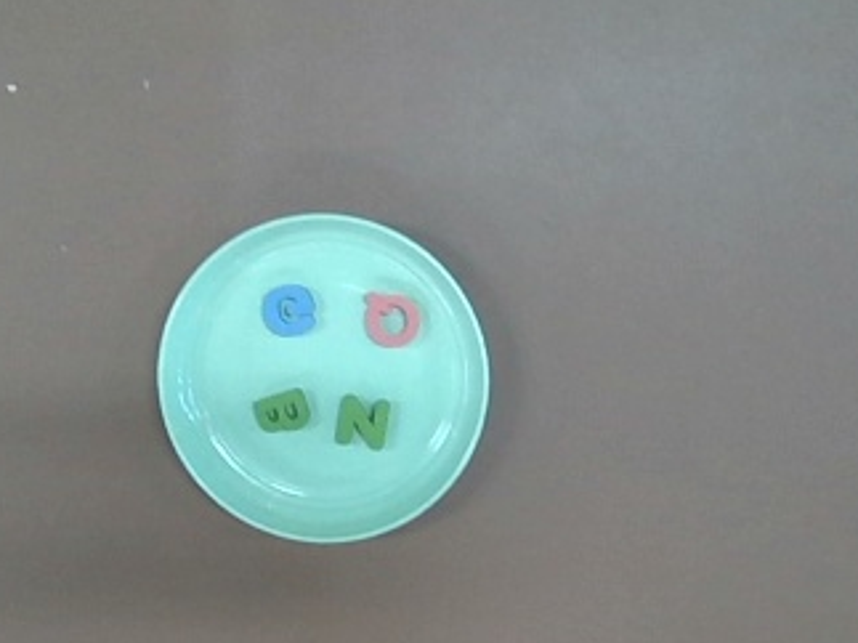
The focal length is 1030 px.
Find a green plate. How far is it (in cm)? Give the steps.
Pixel: (325, 354)
Opposite edges: (158, 378), (487, 378)
Apparent size = 487 - 158 = 329 px
Physical size ≈ 19.8 cm
Depth = focal length · physical size / apparent size = 1030 · 19.8 / 329 = 62.0 cm
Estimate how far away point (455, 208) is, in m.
0.616
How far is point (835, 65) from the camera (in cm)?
59.0
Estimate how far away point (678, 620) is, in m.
0.662
